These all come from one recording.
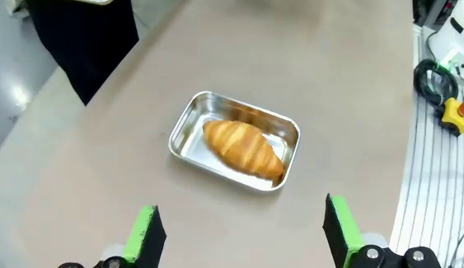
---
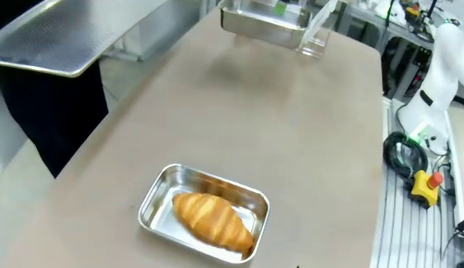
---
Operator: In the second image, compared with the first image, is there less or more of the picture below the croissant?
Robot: Less.
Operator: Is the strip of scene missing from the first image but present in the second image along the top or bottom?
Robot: Top.
